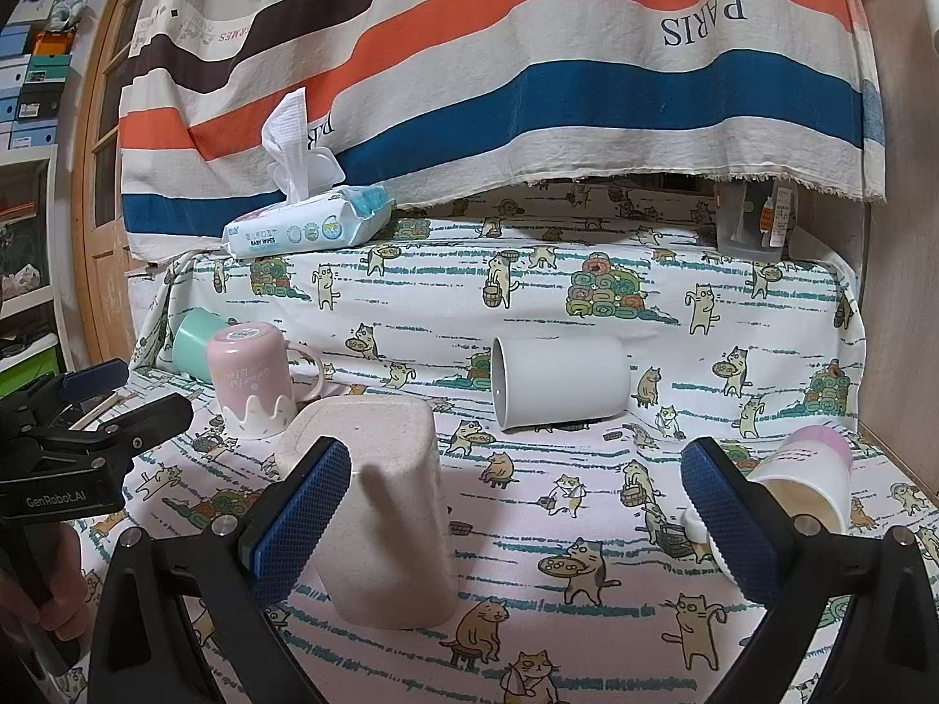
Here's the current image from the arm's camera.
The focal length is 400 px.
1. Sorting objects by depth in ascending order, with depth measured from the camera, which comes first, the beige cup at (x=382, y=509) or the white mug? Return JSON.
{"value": "the beige cup"}
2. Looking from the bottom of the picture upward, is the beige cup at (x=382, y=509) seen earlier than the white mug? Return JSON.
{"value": "yes"}
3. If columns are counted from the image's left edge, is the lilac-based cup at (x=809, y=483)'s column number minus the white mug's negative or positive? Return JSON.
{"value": "positive"}
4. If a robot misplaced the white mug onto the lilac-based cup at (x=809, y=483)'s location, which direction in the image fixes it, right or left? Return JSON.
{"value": "left"}
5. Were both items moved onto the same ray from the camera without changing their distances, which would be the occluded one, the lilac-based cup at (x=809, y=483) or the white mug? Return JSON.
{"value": "the white mug"}
